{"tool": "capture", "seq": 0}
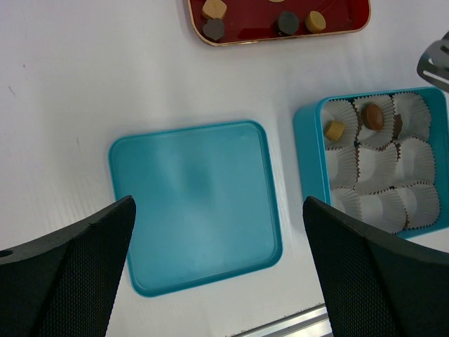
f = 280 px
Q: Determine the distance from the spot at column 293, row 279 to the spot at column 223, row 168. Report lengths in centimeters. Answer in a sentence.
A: I get 17.5 cm.
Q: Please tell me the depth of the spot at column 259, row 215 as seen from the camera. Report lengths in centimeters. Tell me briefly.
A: Roughly 35.0 cm from the viewpoint.
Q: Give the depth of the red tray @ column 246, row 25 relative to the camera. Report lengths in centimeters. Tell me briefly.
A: Estimated at 33.4 cm.
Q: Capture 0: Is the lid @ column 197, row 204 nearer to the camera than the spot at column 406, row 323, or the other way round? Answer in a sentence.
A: That would be the spot at column 406, row 323.
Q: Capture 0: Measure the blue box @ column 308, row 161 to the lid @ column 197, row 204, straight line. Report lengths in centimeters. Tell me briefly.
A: Around 14.4 cm, point to point.
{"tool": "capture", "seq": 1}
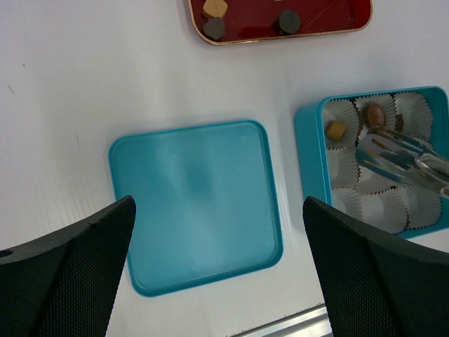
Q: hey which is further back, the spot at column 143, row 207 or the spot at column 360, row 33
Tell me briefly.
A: The spot at column 360, row 33, I'd say.
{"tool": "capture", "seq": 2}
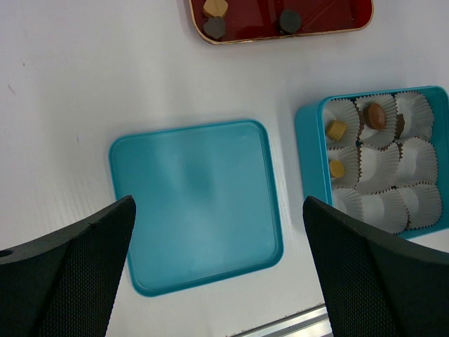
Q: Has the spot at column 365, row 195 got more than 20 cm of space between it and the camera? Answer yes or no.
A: yes
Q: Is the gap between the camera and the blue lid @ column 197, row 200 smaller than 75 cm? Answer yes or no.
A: yes
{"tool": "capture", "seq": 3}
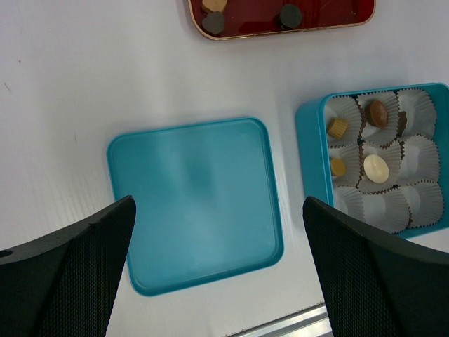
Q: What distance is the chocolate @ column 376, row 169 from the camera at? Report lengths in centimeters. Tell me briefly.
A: Approximately 35.7 cm.
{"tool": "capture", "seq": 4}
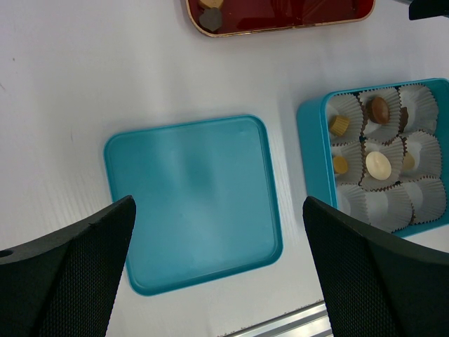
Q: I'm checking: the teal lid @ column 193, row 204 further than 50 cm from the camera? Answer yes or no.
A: no
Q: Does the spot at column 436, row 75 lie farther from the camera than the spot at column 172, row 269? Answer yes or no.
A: yes
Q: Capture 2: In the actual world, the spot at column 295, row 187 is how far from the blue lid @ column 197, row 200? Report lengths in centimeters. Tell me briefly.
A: Straight line: 12.8 cm.
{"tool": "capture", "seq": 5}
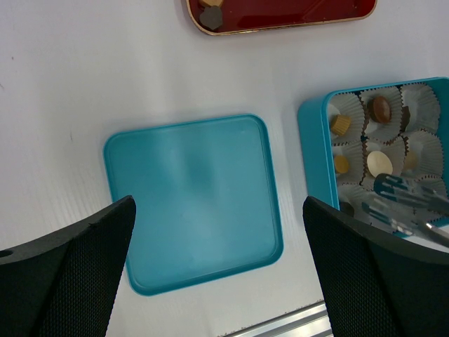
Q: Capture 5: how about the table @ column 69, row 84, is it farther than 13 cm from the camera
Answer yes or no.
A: yes
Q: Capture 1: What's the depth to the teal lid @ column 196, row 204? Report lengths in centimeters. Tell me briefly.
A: 32.9 cm, roughly.
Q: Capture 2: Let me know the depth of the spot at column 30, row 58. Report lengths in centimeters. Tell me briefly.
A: About 28.2 cm from the camera.
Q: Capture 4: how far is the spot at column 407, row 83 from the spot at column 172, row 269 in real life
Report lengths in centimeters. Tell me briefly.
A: roughly 35.1 cm
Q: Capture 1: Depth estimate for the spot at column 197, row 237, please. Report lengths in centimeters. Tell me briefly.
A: 33.1 cm.
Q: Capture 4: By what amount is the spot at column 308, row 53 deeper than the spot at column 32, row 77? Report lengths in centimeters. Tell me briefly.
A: 6.8 cm.
